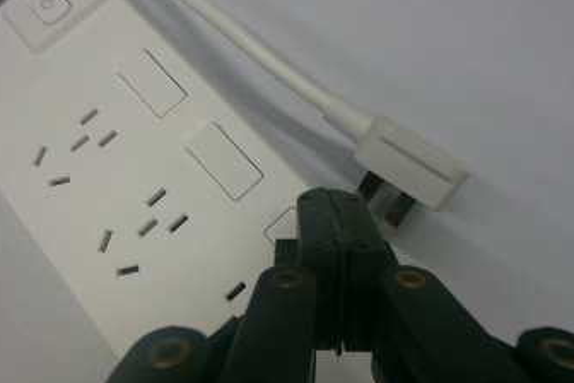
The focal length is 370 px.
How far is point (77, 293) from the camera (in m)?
0.13
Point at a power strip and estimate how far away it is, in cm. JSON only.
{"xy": [151, 190], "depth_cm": 13.0}
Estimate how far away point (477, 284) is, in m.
0.14
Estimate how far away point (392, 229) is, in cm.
13.8
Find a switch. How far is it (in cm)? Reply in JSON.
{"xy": [50, 9], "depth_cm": 14.8}
